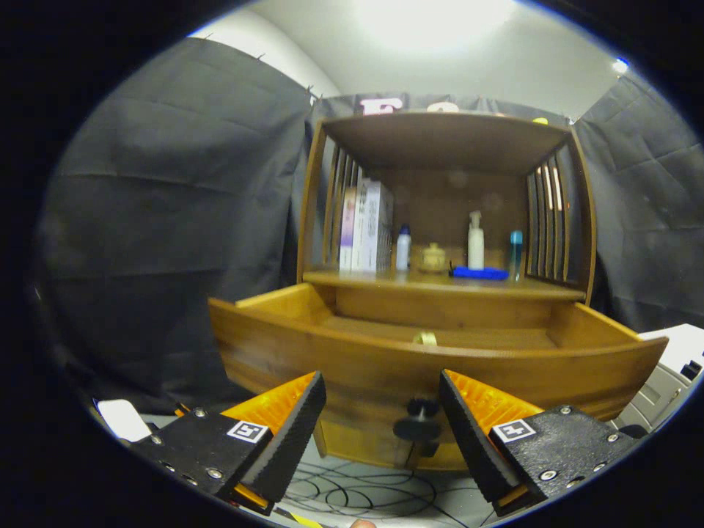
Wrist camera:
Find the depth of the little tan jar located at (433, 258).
Roughly 0.582 meters

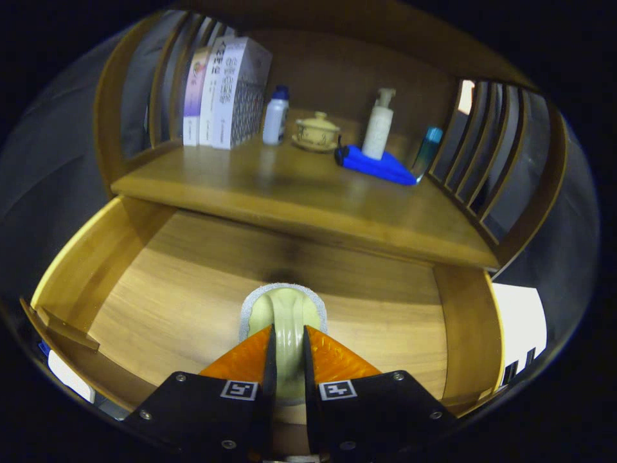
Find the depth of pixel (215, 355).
Roughly 0.173 meters

